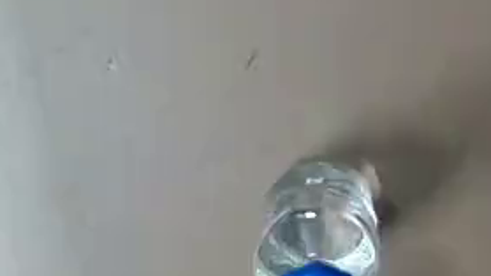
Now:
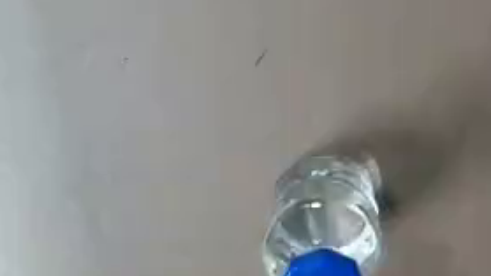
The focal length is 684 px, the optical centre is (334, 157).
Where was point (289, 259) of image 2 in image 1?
[281, 272]
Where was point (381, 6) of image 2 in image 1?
[377, 5]
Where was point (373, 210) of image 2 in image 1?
[372, 219]
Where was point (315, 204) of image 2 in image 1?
[310, 214]
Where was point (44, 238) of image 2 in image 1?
[28, 247]
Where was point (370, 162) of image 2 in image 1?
[368, 170]
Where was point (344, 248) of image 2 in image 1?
[340, 261]
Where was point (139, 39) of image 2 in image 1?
[125, 41]
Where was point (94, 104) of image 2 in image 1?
[78, 109]
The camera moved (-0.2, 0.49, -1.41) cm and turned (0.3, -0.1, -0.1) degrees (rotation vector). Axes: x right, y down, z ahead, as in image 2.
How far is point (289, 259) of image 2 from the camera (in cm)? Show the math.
Same point in image 1: (281, 272)
Lens distortion: small
Without the rotation = (281, 272) rotated by (-0.3, 0.1, 0.1) degrees = (282, 276)
Disparity in y = 276 - 259 = 17 px
Pixels from centre = 276 - 157 = 119 px
Depth = (focal length * move down - pixels from centre * move ahead) / disparity = (684 * 0.49 - 119 * (-1.41)) / 17 = (335.16 - (-167.79)) / 17 = 502.95 / 17 = 29.6 cm
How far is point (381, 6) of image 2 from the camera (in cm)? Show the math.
Same point in image 1: (377, 5)
Lens distortion: small
Without the rotation = (377, 5) rotated by (-0.3, 0.1, 0.1) degrees = (378, 9)
Disparity in x = 378 - 381 = -3 px, too small to triangulate
Depth by eye ~ 33.5 cm
